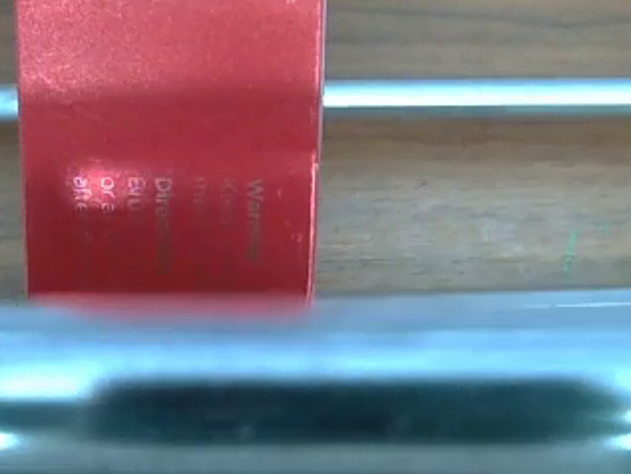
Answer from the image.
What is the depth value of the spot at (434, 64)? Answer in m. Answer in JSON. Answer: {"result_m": 0.232}
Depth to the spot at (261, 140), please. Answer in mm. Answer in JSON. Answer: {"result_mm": 98}
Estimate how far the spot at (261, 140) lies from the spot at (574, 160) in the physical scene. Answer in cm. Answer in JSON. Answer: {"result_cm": 15.8}
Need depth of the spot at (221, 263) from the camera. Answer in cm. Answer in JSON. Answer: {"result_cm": 10.0}
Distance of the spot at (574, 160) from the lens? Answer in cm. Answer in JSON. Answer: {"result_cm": 23.3}
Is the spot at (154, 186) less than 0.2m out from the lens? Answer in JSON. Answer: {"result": true}
